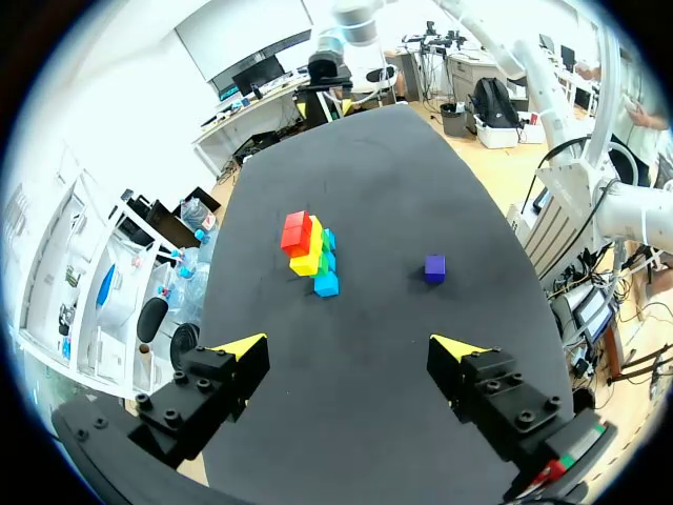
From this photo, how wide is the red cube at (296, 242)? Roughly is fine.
4 cm
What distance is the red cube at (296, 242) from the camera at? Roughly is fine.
29 cm
